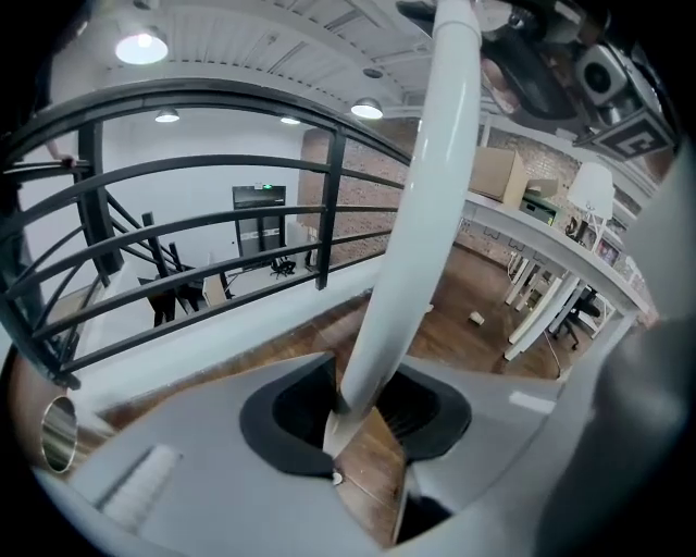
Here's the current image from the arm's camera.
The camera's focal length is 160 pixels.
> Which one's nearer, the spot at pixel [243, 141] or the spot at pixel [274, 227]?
The spot at pixel [243, 141]
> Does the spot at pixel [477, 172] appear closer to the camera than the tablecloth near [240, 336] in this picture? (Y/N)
No tablecloth in this image
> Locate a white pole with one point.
[424, 196]
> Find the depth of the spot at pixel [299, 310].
0.84 metres
